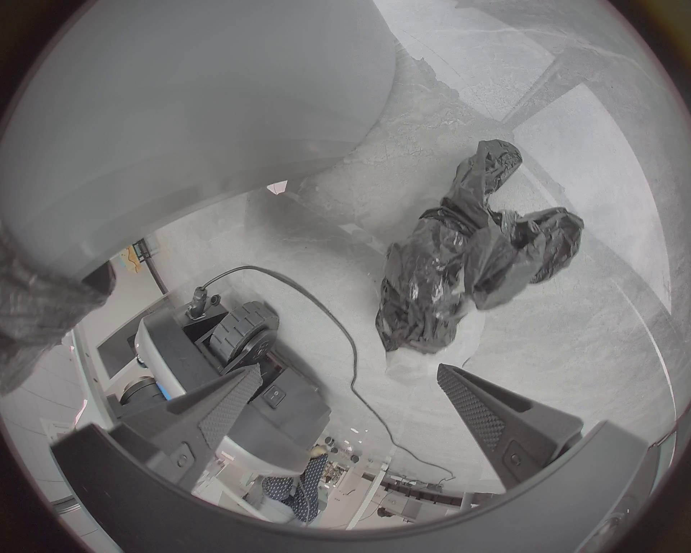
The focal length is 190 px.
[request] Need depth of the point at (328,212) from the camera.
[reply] 18.1cm, roughly.
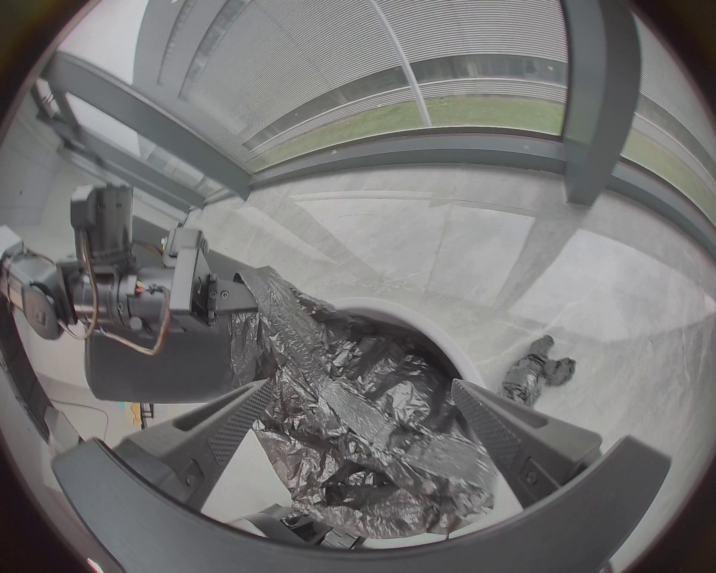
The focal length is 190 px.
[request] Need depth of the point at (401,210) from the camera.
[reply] 47.2cm, roughly.
